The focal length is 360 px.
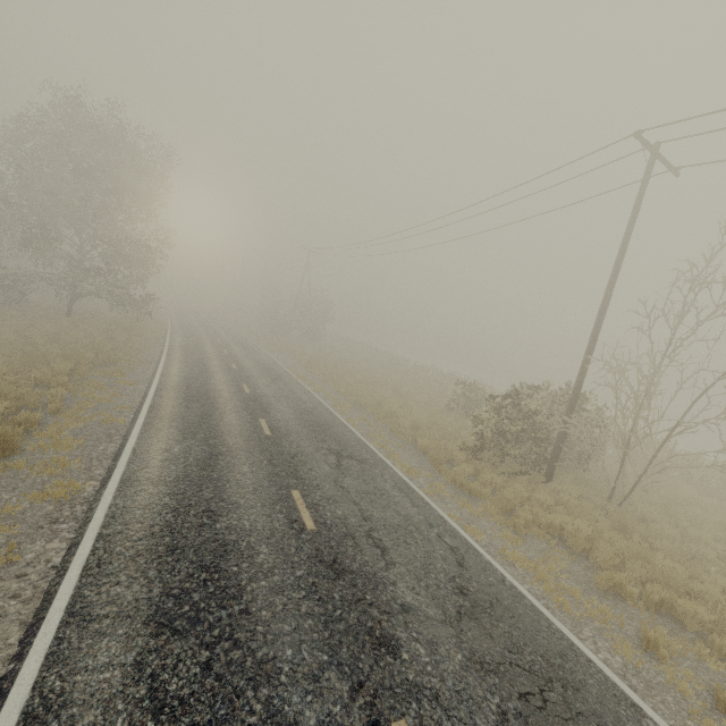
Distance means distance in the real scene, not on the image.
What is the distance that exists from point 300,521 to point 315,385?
48.1 ft

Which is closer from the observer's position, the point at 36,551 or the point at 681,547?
the point at 36,551

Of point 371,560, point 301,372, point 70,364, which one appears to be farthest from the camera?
point 301,372

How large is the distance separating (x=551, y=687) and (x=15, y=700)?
20.1 ft

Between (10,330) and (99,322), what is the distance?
9.09 meters

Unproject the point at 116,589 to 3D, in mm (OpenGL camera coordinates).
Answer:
(-3361, -3083, -4945)

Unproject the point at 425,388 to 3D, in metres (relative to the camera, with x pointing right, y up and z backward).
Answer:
(5.04, -2.04, -29.05)

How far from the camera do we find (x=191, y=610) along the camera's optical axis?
4812mm

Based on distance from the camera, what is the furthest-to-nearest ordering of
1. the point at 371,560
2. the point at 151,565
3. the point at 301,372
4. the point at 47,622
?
the point at 301,372
the point at 371,560
the point at 151,565
the point at 47,622

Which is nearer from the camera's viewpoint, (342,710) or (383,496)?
(342,710)

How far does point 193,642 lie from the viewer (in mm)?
4391

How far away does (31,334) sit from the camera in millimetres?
17891

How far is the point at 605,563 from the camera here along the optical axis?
846 centimetres

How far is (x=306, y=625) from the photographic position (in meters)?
4.92

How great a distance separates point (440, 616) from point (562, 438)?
953 centimetres

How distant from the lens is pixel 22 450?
8156 mm

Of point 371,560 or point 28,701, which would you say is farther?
point 371,560

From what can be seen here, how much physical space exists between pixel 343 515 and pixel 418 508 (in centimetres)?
218

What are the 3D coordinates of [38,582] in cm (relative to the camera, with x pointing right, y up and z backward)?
(-445, -301, -497)

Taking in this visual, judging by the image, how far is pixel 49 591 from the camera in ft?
15.9

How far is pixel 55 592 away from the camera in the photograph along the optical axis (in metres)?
4.77

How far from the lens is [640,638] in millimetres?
6484

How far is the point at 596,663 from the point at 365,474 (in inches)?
238
